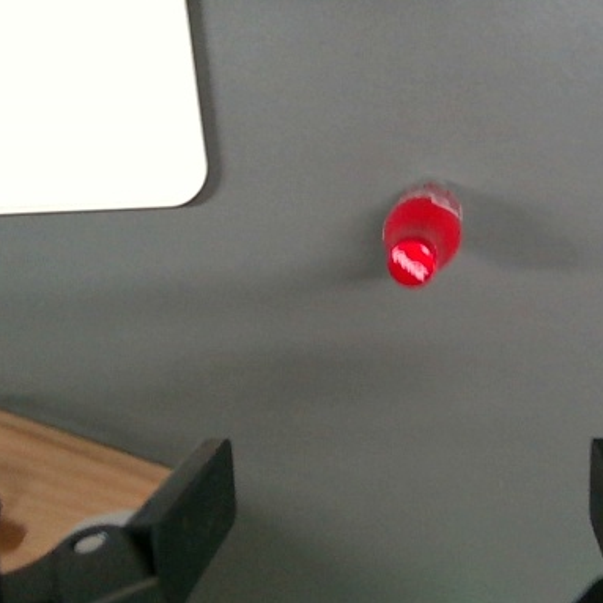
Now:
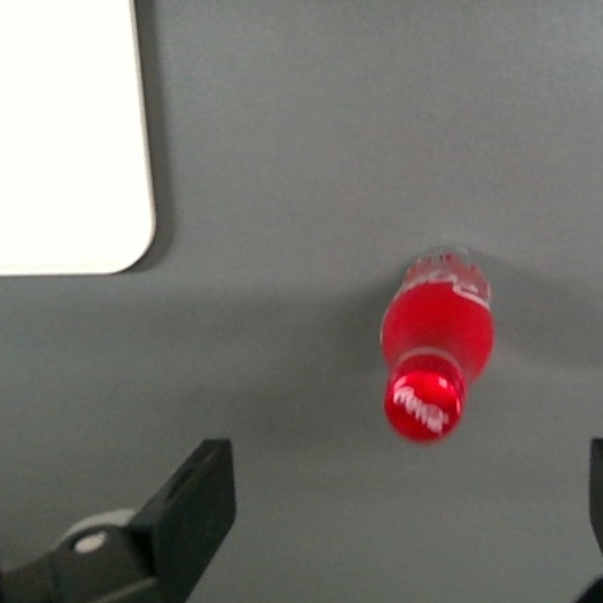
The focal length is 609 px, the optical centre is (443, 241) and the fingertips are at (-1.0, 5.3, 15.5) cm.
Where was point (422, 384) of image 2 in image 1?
[411, 251]
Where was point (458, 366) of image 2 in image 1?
[435, 243]
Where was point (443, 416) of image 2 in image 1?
[424, 269]
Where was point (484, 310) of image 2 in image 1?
[454, 217]
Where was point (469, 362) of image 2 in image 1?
[441, 244]
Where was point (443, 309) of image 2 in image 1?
[425, 212]
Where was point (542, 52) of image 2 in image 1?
[497, 30]
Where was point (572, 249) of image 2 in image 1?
[523, 179]
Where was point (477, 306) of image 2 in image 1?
[450, 213]
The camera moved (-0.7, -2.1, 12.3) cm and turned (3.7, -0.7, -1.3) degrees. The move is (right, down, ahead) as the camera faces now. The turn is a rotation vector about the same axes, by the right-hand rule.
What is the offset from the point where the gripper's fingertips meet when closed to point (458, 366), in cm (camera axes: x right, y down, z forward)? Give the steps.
In image 1: (435, 243)
Lens distortion: small
With the camera's turn undone = (435, 243) rotated by (-3.7, 0.7, 1.3) degrees = (442, 282)
Shift in y = 282 - 366 = -84 px
Pixels from centre = 282 - 241 = 41 px
Depth = (focal length * move down - pixels from centre * move ahead) / shift = (609 * (-2.1) - 41 * 12.3) / (-84) = (-1278.9 - 504.3) / (-84) = -1783.2 / (-84) = 21.2 cm
Right of the camera = (x - centre x) * depth / focal length = (458 - 443) * 21.2 / 609 = 0.5 cm
Down from the camera = (y - centre y) * depth / focal length = (366 - 241) * 21.2 / 609 = 4.4 cm
Offset = (right, down, depth) - fingertips = (0.5, 4.4, 21.2) - (-1.0, 5.3, 15.5) = (1.5, -0.9, 5.7) cm
Between the fingers? no
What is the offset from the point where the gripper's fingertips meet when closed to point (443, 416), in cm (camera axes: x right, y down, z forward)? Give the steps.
In image 1: (424, 269)
Lens distortion: small
With the camera's turn undone = (424, 269) rotated by (-3.7, 0.7, 1.3) degrees = (430, 308)
Shift in y = 308 - 416 = -108 px
Pixels from centre = 308 - 241 = 67 px
Depth = (focal length * move down - pixels from centre * move ahead) / shift = (609 * (-2.1) - 67 * 12.3) / (-108) = (-1278.9 - 824.1) / (-108) = -2103 / (-108) = 19.5 cm
Right of the camera = (x - centre x) * depth / focal length = (443 - 443) * 19.5 / 609 = 0.0 cm
Down from the camera = (y - centre y) * depth / focal length = (416 - 241) * 19.5 / 609 = 5.6 cm
Offset = (right, down, depth) - fingertips = (0.0, 5.6, 19.5) - (-1.0, 5.3, 15.5) = (1.0, 0.3, 4.0) cm
Between the fingers? no
